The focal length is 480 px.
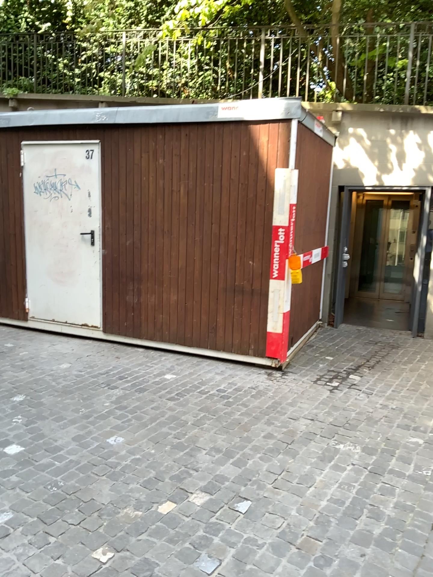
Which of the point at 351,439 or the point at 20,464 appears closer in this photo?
the point at 20,464

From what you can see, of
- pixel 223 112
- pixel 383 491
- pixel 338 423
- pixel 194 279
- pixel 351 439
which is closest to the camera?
pixel 383 491

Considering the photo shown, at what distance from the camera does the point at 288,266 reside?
4367 millimetres

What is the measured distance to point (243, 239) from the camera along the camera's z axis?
14.9 feet

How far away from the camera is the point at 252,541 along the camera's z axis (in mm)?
2234

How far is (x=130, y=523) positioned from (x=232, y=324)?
101 inches

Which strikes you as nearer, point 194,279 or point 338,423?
point 338,423

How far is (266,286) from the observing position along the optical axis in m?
4.50

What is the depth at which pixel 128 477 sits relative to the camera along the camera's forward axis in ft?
8.91

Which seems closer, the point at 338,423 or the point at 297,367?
the point at 338,423

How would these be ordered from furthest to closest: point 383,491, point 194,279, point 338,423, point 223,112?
point 194,279 > point 223,112 > point 338,423 > point 383,491

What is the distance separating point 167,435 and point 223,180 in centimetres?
242

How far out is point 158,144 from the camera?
476cm

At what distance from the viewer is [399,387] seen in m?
4.25

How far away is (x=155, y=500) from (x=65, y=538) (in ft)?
1.59

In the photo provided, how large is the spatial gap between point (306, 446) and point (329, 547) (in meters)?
0.95

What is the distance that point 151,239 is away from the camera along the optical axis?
491 cm

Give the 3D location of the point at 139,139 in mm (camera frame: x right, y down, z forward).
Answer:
(-781, -1481, 4844)

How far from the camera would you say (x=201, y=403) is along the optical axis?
3775 millimetres

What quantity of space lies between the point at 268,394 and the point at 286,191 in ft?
6.13

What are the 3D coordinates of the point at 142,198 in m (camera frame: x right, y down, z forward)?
(-0.77, -0.90, 4.89)

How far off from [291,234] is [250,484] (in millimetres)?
2508

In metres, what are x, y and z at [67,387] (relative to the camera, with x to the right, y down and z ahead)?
(-1.24, 0.83, 3.97)
